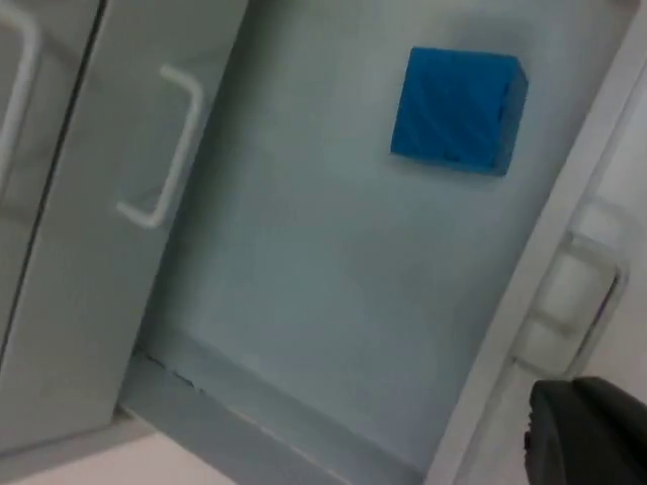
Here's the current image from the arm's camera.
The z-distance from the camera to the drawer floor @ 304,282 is 38.7 centimetres.
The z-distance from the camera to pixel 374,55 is 38.2 centimetres.
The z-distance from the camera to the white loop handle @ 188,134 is 31.0 centimetres.
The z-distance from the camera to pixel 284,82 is 38.8 centimetres.
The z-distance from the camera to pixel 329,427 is 38.1 centimetres.
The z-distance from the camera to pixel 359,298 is 37.2 centimetres.
